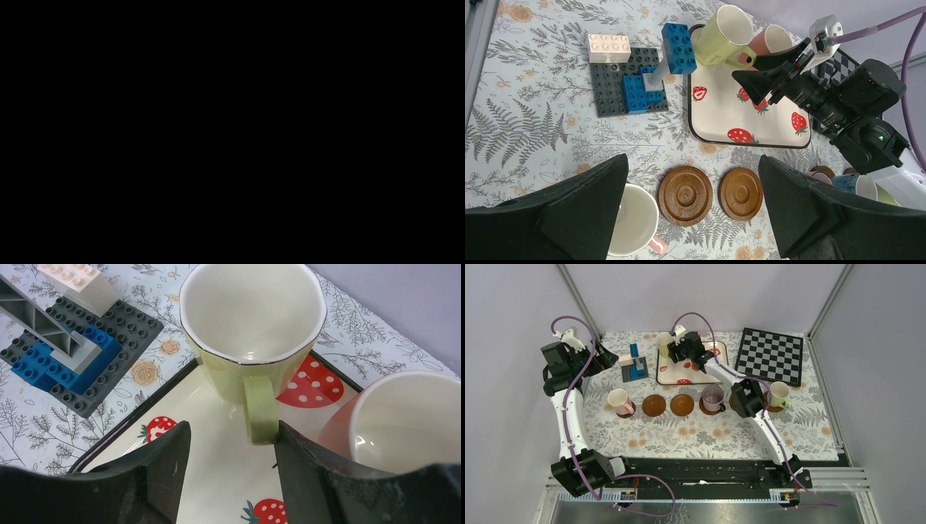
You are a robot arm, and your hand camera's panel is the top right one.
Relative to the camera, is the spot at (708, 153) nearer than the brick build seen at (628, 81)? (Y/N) N
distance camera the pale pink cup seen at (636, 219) Close to 30.3 cm.
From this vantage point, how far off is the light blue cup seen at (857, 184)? Maybe 52.7 cm.
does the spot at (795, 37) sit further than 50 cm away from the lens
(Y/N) Y
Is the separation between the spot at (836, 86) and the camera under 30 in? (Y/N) Y
